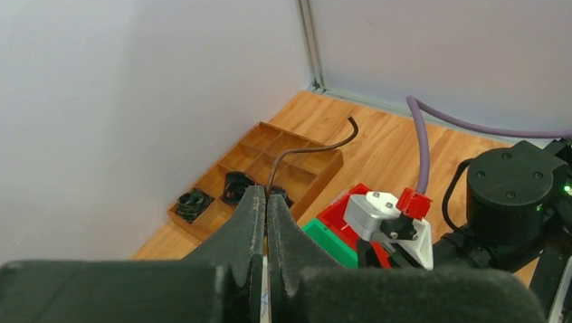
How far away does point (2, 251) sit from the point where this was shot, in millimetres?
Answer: 652
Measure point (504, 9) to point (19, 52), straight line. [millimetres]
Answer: 885
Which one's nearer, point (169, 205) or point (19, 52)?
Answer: point (19, 52)
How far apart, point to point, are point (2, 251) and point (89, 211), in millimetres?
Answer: 158
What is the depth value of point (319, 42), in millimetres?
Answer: 1129
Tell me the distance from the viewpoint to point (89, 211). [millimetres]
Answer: 759
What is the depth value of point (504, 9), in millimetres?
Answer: 785
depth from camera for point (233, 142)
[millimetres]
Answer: 1030
